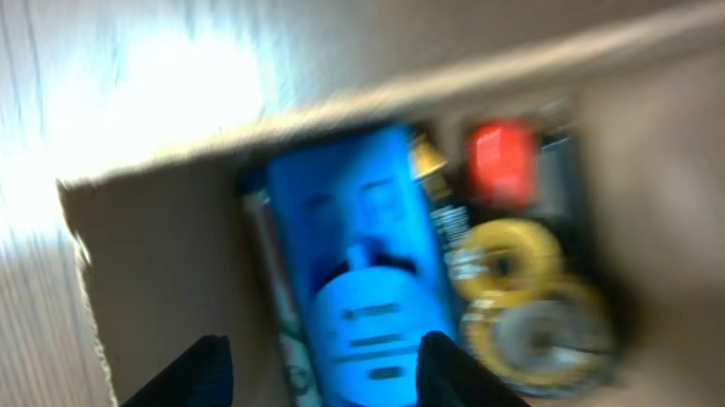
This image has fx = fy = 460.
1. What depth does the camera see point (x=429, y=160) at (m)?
The camera is 0.163 m from point (x=429, y=160).
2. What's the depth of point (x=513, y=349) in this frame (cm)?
That's 15.4 cm.
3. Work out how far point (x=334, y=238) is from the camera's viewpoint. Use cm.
It's 17.2 cm away.
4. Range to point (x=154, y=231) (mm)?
That's 120 mm.
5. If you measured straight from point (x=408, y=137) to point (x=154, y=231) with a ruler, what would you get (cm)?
Best guess: 8.8 cm.
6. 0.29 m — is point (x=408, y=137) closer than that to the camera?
yes
